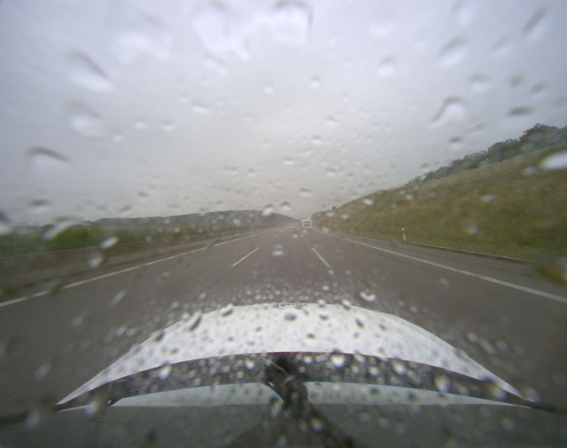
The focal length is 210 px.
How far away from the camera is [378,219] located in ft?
109

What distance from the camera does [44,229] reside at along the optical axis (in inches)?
300

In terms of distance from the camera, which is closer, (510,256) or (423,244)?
(510,256)

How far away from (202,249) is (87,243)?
613 centimetres

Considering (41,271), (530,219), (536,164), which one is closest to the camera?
(41,271)

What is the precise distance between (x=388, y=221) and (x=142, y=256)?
1107 inches

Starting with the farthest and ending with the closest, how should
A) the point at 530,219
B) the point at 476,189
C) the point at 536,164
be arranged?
the point at 476,189, the point at 536,164, the point at 530,219

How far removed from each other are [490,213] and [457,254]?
8.28m

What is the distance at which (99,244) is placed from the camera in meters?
8.84

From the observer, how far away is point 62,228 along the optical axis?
766cm

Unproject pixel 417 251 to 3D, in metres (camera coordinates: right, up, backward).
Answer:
(6.64, -1.44, -10.88)

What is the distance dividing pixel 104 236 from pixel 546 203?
22788mm

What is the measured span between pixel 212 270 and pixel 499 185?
22.9m

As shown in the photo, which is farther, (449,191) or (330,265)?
(449,191)

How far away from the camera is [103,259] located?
26.7 ft

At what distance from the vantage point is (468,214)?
16.2m

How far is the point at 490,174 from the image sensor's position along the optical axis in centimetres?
2001

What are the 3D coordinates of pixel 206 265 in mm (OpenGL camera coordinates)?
(-3121, -1618, -8167)

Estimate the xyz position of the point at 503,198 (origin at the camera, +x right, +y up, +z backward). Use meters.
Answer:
(15.34, 1.67, -15.03)

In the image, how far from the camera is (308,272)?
22.1 feet

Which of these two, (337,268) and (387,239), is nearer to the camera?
(337,268)

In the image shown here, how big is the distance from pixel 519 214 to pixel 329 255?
38.7 ft

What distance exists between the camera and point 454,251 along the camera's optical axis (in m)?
11.3
